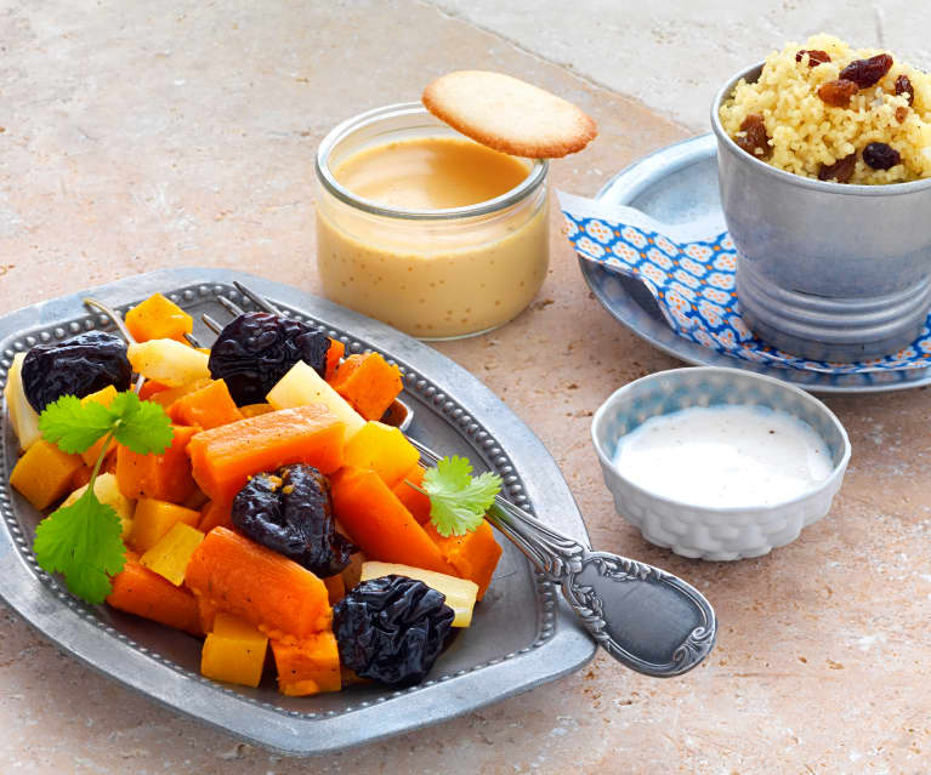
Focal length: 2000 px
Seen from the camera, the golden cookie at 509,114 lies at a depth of 28.5 in.
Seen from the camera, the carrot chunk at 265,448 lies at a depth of 22.5 in.
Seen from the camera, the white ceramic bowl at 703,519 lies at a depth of 23.6 in.
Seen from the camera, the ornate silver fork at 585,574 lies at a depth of 22.6 in.
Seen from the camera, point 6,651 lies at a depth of 23.3 in.
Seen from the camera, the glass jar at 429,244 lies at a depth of 27.9 in.
